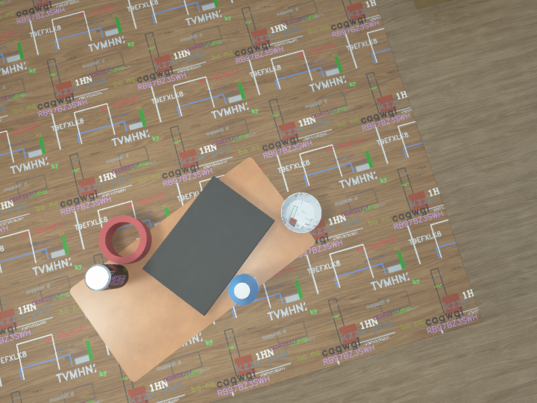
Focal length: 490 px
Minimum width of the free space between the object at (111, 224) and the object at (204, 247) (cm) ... 1.7 centimeters
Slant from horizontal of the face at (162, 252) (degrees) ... 0 deg
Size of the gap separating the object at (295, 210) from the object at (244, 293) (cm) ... 13.0 centimeters
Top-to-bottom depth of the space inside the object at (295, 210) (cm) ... 2.9 centimeters
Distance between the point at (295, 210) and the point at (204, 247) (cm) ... 22.1 centimeters
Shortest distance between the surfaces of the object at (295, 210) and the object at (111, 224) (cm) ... 29.7 centimeters
